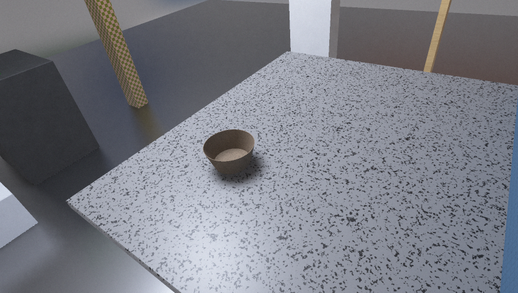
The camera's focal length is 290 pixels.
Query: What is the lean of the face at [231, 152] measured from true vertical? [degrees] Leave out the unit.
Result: 89
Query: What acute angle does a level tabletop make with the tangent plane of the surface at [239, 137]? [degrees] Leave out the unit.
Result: 73
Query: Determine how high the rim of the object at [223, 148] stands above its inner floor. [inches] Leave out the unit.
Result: 2.2
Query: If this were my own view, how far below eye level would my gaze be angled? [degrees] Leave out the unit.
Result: 38
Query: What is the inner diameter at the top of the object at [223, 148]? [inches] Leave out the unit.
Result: 5.3
